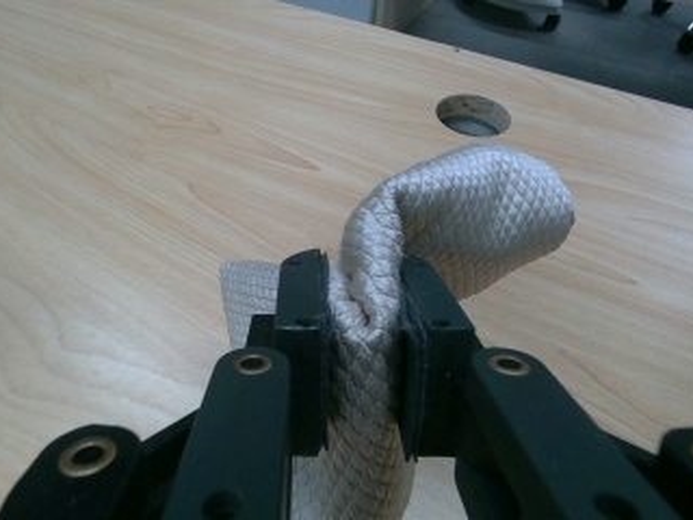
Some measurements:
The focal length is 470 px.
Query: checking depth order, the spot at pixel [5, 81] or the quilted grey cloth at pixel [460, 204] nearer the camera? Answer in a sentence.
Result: That would be the quilted grey cloth at pixel [460, 204].
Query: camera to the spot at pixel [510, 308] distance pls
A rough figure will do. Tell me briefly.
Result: 22 centimetres, roughly.
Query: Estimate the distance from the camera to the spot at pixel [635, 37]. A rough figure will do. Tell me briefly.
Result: Estimated at 167 centimetres.
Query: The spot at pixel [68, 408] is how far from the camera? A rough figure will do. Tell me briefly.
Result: Estimated at 18 centimetres.
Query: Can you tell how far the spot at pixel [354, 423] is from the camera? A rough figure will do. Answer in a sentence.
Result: It's about 8 centimetres away.
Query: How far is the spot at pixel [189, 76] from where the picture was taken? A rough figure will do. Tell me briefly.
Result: Approximately 33 centimetres.
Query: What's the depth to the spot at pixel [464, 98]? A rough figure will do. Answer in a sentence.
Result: I'd estimate 33 centimetres.
